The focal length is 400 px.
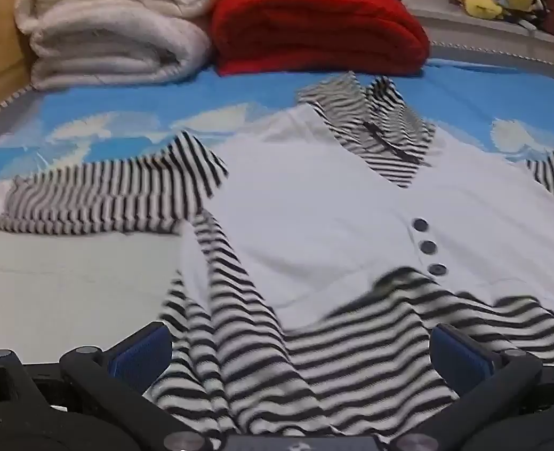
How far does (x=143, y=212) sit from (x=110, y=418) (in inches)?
16.61

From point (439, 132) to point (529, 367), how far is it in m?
0.622

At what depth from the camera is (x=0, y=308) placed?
1.158 feet

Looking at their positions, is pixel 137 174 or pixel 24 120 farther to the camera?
pixel 24 120

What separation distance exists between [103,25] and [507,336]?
41.62 inches

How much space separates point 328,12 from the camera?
2.820 ft

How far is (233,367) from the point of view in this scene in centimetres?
27.3

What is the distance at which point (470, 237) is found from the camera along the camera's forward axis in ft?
1.380

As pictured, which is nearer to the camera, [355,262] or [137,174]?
[355,262]

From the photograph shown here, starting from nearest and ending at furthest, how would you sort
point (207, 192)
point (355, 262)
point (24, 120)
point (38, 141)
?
1. point (355, 262)
2. point (207, 192)
3. point (38, 141)
4. point (24, 120)

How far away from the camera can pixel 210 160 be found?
1.816 ft

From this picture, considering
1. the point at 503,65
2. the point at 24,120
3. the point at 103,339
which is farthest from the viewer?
the point at 503,65

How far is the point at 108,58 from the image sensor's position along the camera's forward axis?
92.6cm

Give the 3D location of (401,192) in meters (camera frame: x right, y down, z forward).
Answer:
(0.163, -0.044, 0.502)

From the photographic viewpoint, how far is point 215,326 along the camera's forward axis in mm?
304

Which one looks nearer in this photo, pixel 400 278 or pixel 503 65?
pixel 400 278

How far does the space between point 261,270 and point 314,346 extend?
10.0 cm

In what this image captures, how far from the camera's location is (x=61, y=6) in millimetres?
864

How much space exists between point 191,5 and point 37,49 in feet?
1.522

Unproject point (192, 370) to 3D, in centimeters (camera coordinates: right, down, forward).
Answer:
(-6.4, 10.7, 27.7)

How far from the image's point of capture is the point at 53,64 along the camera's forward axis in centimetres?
93.6

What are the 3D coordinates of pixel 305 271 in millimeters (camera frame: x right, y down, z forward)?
(27, 44, 381)

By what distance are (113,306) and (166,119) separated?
475mm
